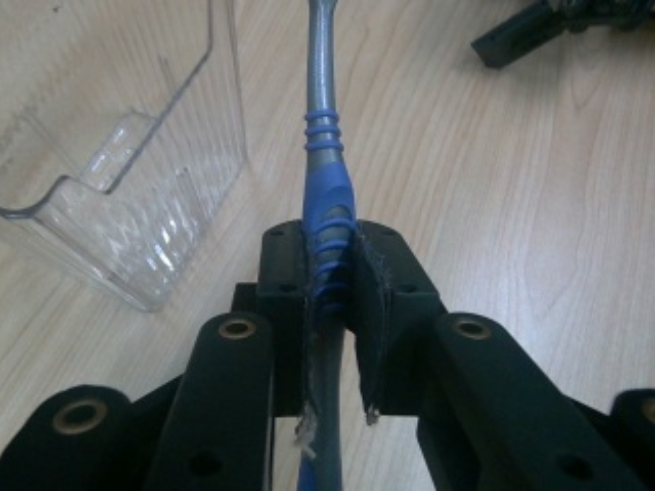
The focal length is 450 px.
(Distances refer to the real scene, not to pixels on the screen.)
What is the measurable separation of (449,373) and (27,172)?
0.21 meters

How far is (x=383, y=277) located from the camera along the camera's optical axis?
0.278 ft

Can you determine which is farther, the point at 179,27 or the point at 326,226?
the point at 179,27

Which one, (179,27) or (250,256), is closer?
(179,27)

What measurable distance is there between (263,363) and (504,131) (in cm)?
22.9

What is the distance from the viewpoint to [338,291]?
0.10 meters

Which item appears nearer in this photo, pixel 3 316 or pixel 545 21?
pixel 3 316

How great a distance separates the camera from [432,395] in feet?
0.25

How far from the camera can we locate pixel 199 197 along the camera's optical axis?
0.19m

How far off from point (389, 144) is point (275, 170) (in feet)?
0.21

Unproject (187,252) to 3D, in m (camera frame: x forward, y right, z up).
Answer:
(0.203, -0.066, -0.003)

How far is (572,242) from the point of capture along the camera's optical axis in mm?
226

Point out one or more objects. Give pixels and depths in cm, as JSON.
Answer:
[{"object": "toothbrush", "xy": [324, 166], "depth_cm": 10.6}]

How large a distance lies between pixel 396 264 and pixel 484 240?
5.84 inches

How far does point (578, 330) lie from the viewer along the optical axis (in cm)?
20.8

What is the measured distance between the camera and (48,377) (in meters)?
0.18

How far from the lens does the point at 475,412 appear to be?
59 mm

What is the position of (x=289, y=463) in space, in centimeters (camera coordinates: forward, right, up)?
(17.7, -1.6, -8.8)
